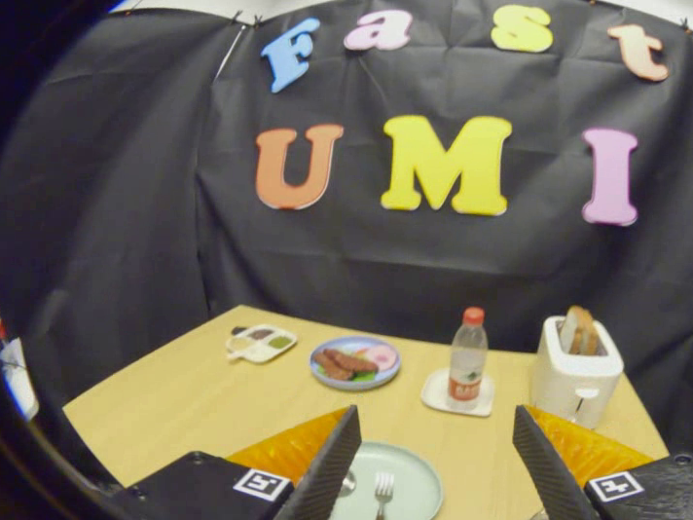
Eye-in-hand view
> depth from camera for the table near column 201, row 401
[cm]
53.5 cm.
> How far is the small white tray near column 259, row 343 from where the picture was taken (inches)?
30.2 in.
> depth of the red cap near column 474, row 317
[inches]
17.1 in.
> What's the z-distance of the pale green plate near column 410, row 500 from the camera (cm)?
29.2 cm.
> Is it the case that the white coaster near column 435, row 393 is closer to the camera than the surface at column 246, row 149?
Yep.
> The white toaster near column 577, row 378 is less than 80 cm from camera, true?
Yep.
